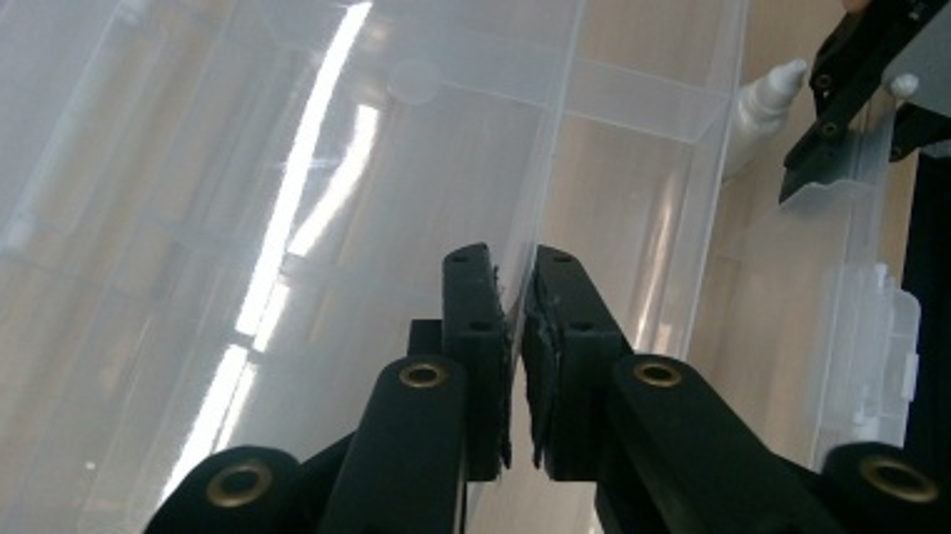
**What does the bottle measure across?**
0.023 meters.

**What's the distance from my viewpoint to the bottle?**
0.251 meters.

